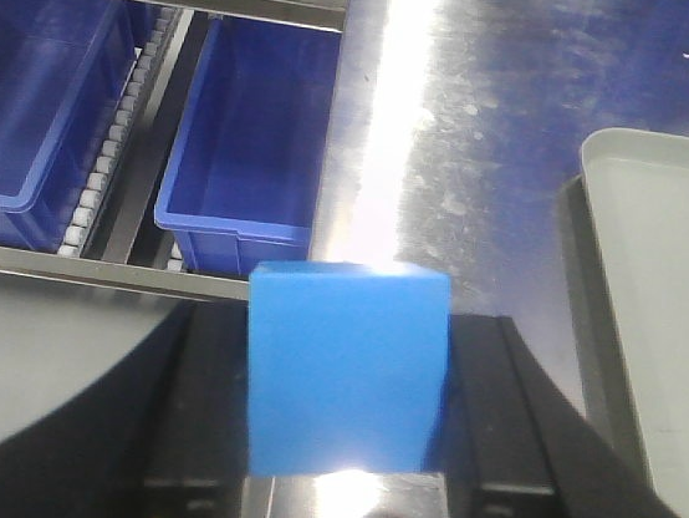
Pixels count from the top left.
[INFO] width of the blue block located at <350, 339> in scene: 0.033 m
